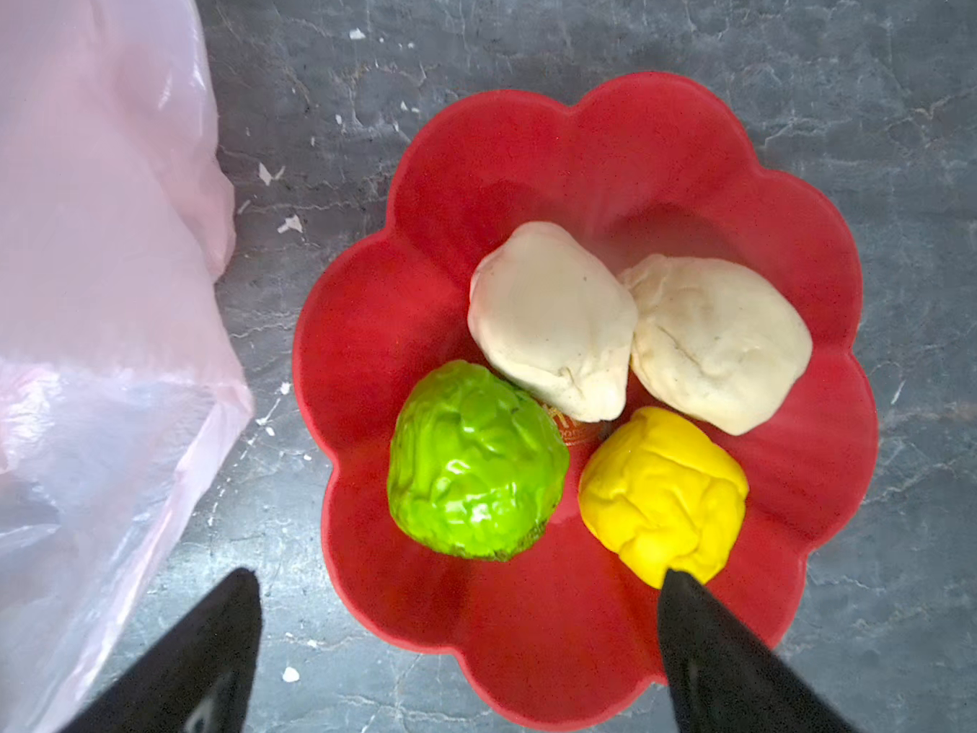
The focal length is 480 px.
If a cursor that belongs on the green netted ball sat on the yellow lumpy fruit located at (x=664, y=492) instead, which way would it be off, left or right?
Right.
Turn this picture upside down. Is the green netted ball then on the left or right of the yellow lumpy fruit located at (x=664, y=492)?
Right.
